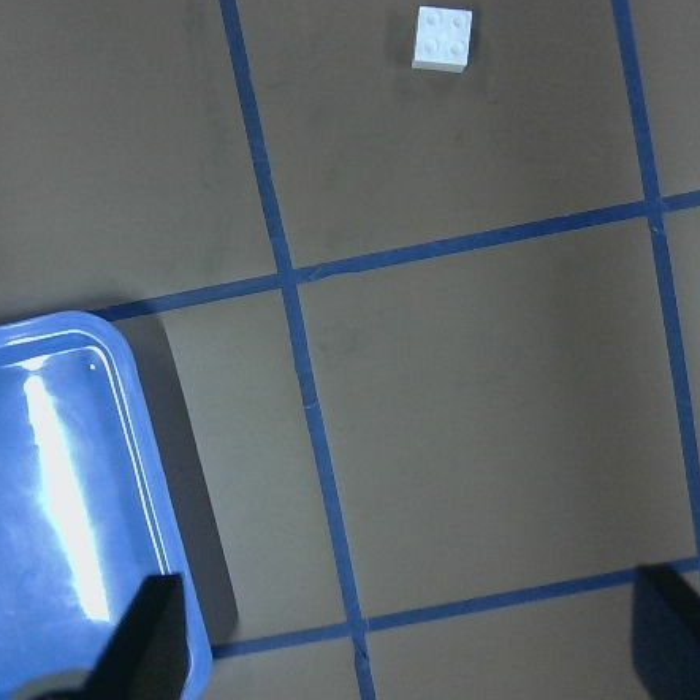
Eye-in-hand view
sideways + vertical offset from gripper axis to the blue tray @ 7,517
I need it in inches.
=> 9.4 inches to the left; 4.2 inches down
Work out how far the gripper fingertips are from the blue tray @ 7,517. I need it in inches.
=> 16.0 inches
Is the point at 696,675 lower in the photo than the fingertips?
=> yes
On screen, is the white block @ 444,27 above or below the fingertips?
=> above
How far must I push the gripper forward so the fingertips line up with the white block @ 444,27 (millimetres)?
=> 299 millimetres
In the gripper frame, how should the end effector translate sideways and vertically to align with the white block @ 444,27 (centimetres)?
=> 4.3 centimetres to the right; 19.9 centimetres up
